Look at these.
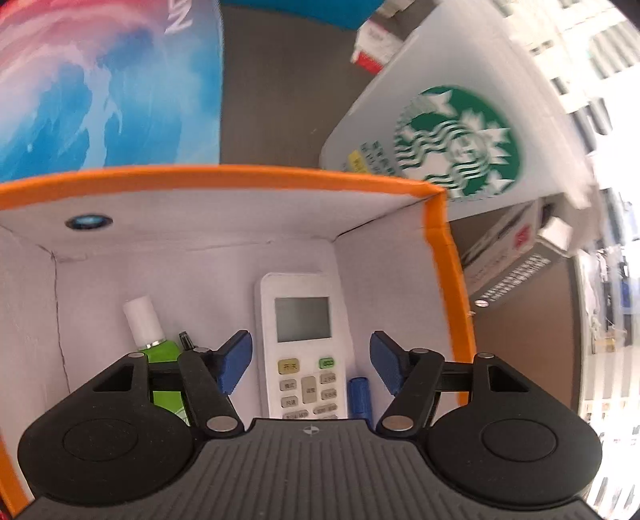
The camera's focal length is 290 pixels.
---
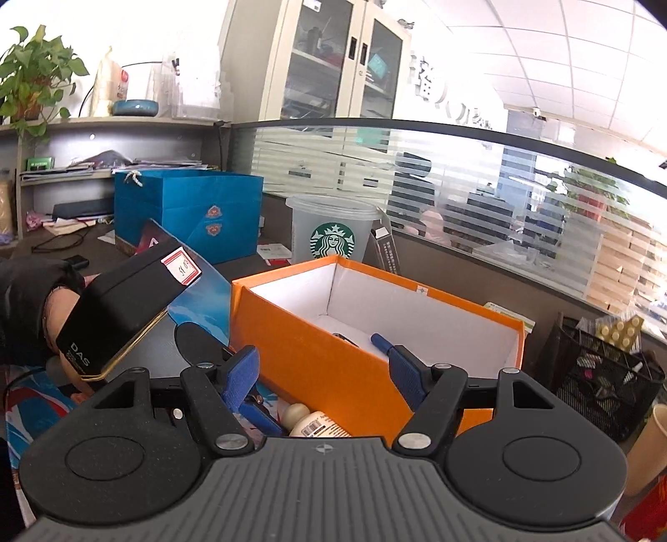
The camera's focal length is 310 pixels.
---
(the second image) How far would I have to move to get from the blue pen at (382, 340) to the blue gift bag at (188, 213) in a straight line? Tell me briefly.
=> Around 418 mm, point to point.
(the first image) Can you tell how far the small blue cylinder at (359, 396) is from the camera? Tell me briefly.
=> 189 mm.
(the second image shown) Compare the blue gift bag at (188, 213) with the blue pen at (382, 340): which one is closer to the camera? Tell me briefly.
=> The blue pen.
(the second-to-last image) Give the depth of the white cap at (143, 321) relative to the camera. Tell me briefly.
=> The white cap at (143, 321) sits about 132 mm away.
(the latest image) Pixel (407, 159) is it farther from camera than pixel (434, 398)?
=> Yes
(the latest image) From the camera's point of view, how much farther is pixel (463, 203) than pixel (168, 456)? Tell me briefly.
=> 433 mm behind.
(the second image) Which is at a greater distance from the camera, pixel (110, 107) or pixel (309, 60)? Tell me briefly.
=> Pixel (309, 60) is more distant.
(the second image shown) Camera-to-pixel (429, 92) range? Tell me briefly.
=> Close to 2099 mm.
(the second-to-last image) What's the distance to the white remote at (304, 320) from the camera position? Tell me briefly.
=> About 178 mm.
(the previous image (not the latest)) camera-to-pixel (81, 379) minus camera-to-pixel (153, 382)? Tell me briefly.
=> Roughly 48 mm farther from the camera.
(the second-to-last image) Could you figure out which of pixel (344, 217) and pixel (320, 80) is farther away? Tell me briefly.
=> The more distant is pixel (320, 80).
